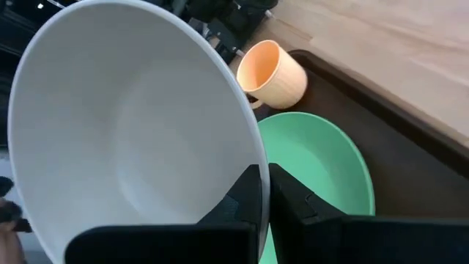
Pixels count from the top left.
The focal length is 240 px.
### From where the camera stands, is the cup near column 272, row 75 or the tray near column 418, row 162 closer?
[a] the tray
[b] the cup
[a] the tray

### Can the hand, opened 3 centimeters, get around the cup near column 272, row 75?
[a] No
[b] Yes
[a] No

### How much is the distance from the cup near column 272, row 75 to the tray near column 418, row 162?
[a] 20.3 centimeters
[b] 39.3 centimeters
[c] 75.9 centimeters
[a] 20.3 centimeters

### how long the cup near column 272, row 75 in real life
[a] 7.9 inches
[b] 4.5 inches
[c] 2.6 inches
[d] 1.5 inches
[b] 4.5 inches

